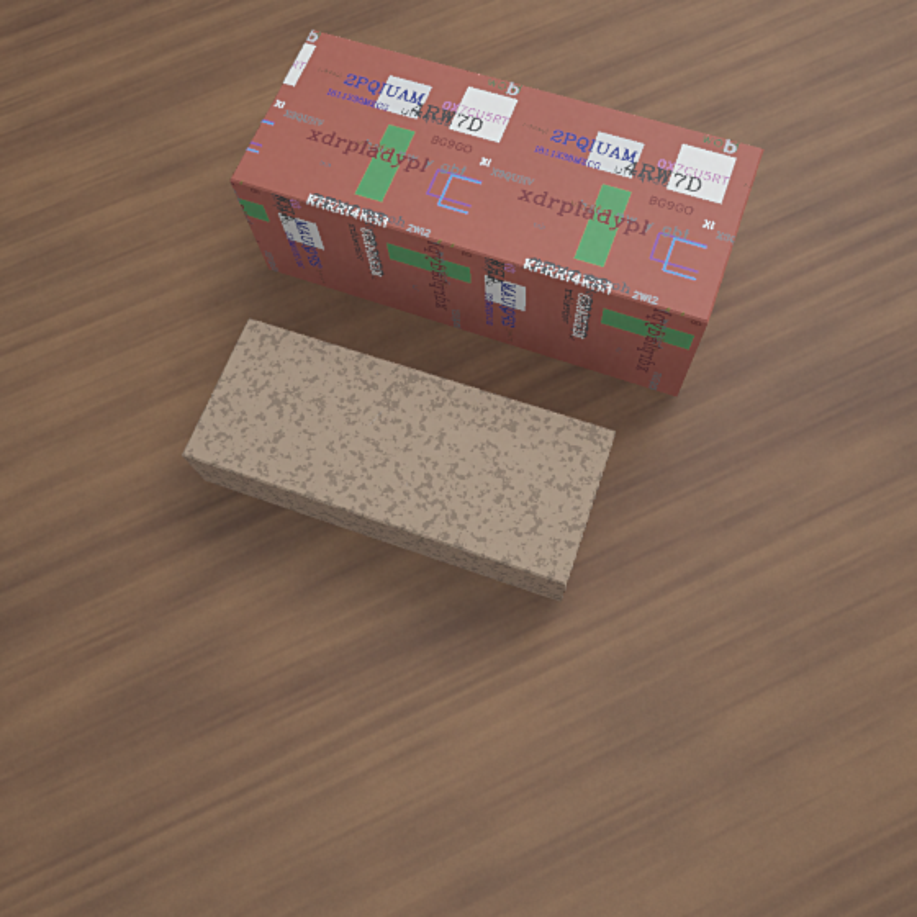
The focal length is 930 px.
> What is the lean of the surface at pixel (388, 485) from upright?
90 degrees
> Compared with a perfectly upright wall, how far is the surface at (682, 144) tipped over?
90 degrees
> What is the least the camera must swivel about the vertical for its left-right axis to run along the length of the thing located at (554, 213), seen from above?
21 degrees
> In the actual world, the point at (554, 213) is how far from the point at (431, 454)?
10.4 centimetres
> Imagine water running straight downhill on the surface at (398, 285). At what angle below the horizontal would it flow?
90 degrees
